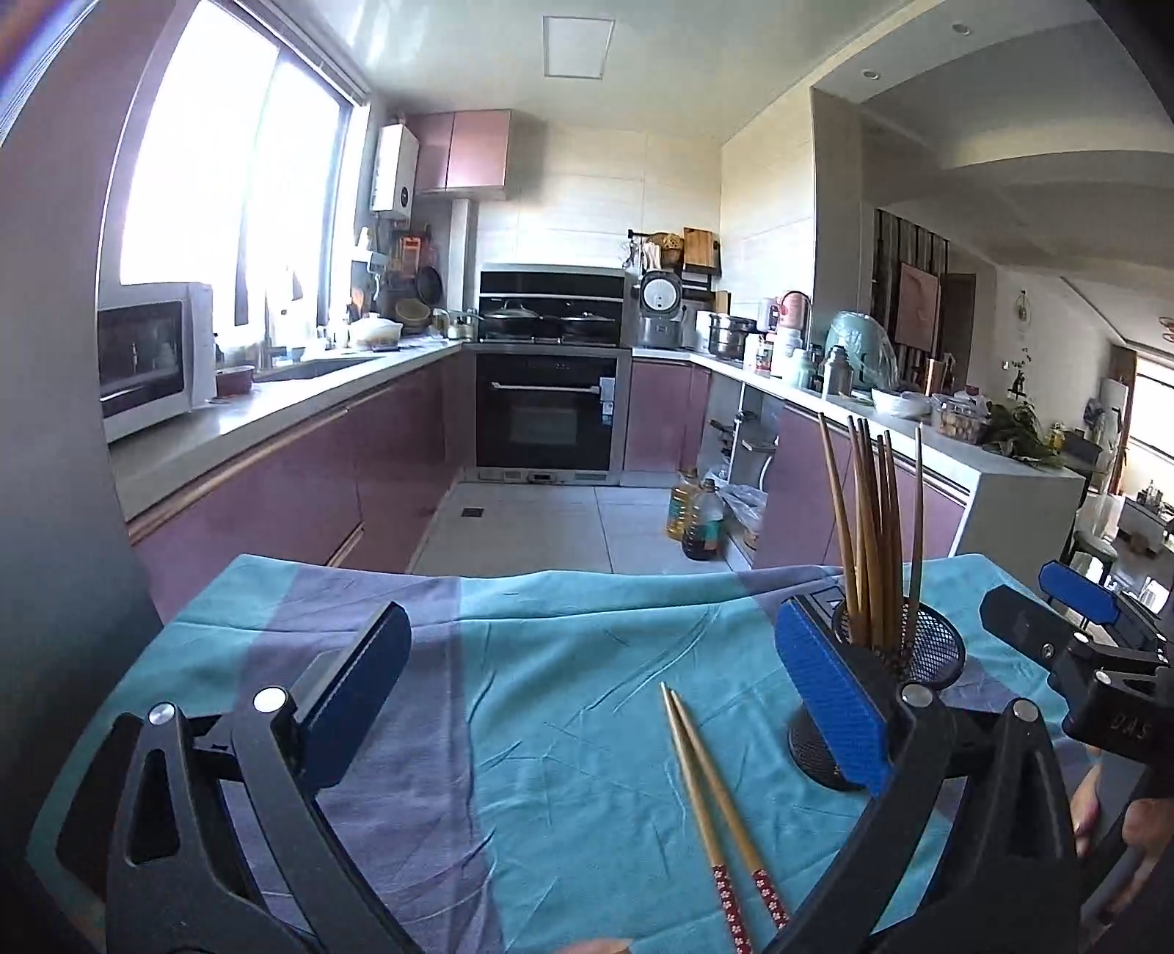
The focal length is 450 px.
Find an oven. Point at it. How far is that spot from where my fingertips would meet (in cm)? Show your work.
Where the fingertips would meet: at (591, 591), depth ~ 13.1 cm
Oven: at (552, 405), depth ~ 246.3 cm
Ahead = object depth - fingertip depth = 246.3 - 13.1 = 233.2 cm
Right of the fingertips ~ -21.8 cm
Down from the fingertips ~ -41.2 cm
Straight-line distance = sqrt(ahead**2 + right**2 + down**2) = sqrt(233.2**2 + (-21.8)**2 + (-41.2)**2) = 237.8 cm
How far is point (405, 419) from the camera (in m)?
1.51
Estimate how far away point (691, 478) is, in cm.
197.0
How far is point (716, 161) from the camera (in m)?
2.47
